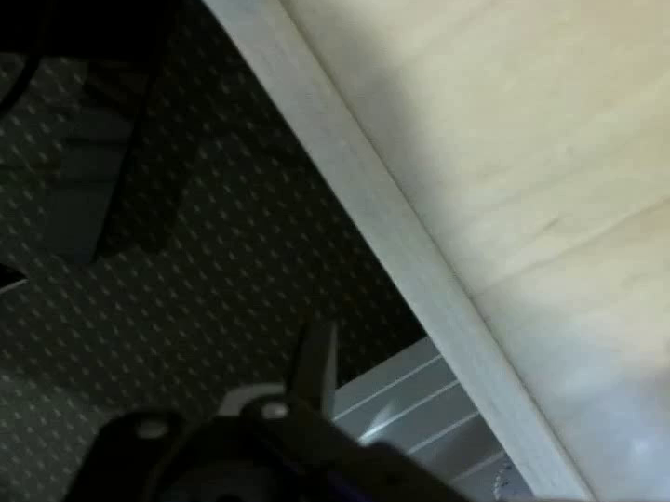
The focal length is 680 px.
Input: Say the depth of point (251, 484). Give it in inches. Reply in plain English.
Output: The z-distance from the camera to point (251, 484) is 4.4 in.
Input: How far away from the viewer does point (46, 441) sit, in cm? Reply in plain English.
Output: Measured from the camera, point (46, 441) is 108.2 cm away.
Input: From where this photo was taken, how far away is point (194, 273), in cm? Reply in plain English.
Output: From where the picture was taken, point (194, 273) is about 99.7 cm away.
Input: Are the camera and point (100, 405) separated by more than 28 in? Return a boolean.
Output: true
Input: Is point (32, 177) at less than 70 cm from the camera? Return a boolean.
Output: false
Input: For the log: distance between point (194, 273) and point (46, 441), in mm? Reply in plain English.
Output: distance from point (194, 273) to point (46, 441) is roughly 362 mm
